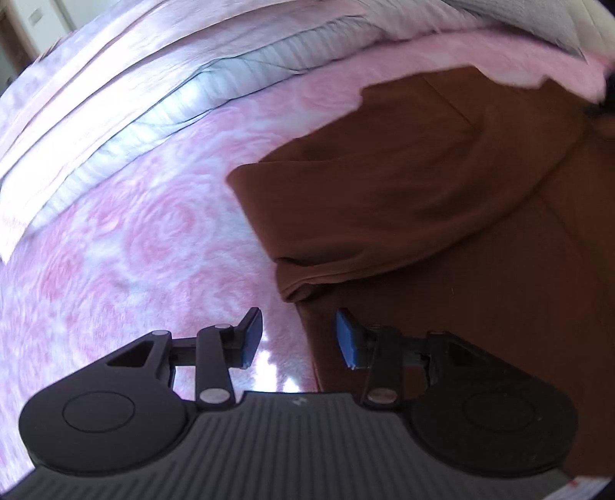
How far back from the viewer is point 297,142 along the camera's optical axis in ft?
0.885

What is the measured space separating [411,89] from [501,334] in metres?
0.285

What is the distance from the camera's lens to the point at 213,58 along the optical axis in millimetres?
321

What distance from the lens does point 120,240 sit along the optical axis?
27.9 cm

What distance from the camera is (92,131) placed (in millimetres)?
312

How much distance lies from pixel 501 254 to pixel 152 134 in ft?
1.433

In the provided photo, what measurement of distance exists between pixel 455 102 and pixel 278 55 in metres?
0.247

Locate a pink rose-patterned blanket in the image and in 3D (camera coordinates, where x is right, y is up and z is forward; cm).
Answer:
[154,239], at (-14.8, 0.2, 26.5)

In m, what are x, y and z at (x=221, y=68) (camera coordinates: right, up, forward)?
(-0.108, 0.239, 0.332)

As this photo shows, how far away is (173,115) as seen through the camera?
1.160 feet

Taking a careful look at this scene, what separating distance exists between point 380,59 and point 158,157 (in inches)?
14.38

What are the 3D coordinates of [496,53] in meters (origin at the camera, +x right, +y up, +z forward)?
(0.349, 0.332, 0.328)

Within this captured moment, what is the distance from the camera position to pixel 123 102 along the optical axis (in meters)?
0.310

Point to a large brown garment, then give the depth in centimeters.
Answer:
(441, 200), 18.7 centimeters

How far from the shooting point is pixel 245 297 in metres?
0.200

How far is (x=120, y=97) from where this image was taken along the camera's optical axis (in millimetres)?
304

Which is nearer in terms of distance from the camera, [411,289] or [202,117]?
[411,289]

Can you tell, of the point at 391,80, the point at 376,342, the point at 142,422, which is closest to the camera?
the point at 142,422

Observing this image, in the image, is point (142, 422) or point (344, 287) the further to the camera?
point (344, 287)
